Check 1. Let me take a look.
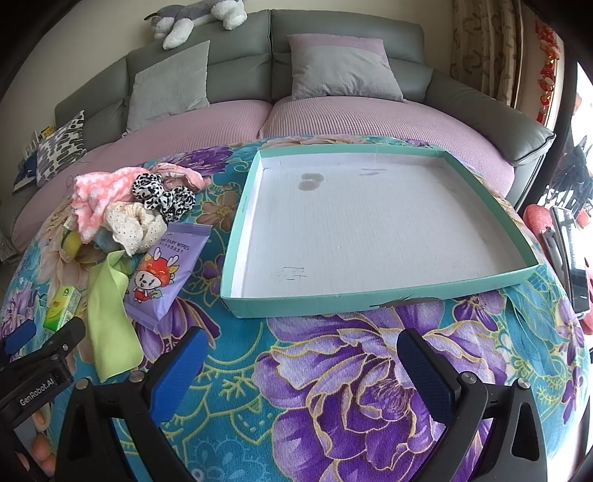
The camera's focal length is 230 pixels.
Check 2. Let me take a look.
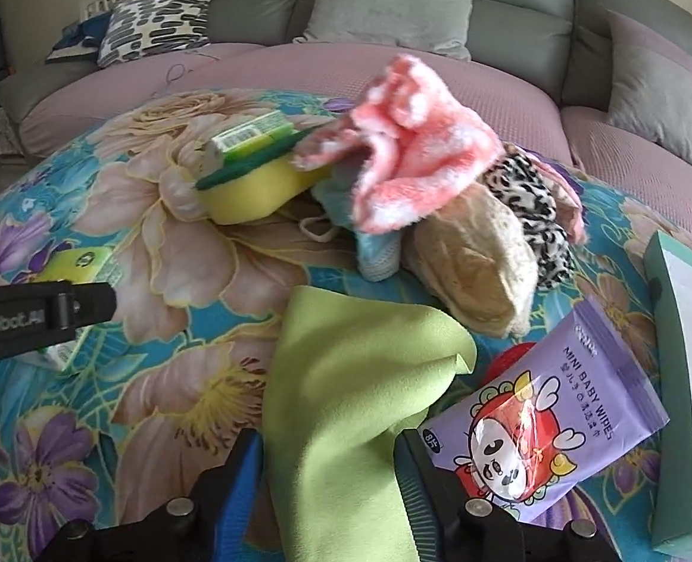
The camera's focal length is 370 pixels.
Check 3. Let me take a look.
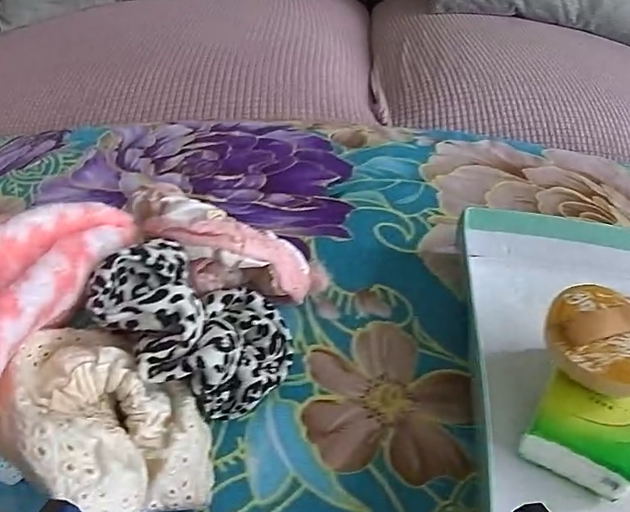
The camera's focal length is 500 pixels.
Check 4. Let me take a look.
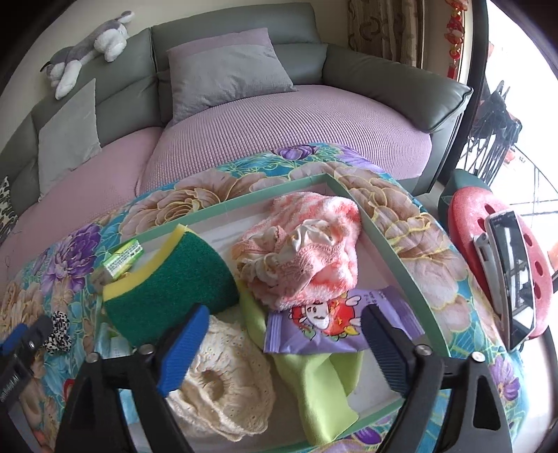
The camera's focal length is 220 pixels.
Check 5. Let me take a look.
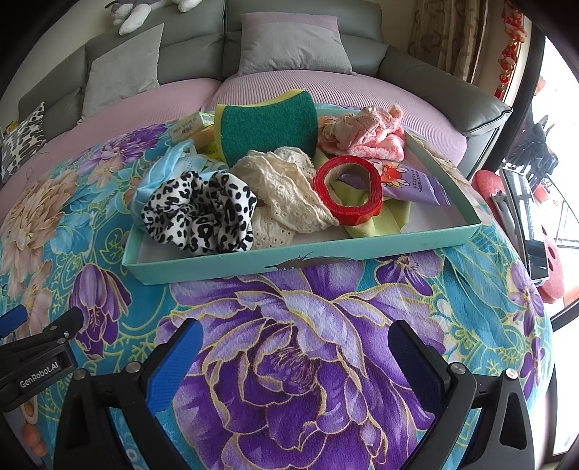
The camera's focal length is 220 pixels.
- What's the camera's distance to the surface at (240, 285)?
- Approximately 6.0 in
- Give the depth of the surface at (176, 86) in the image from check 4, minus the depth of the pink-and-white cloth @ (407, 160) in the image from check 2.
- 14.0 in
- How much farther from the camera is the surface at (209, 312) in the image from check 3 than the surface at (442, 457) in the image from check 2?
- 3.0 in
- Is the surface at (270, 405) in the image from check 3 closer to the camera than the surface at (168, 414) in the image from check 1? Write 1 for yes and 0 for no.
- 0
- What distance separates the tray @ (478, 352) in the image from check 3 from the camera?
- Approximately 7.1 in
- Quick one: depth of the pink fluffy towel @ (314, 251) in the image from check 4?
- Approximately 5.1 in
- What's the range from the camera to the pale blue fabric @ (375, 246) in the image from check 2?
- Approximately 7.0 in
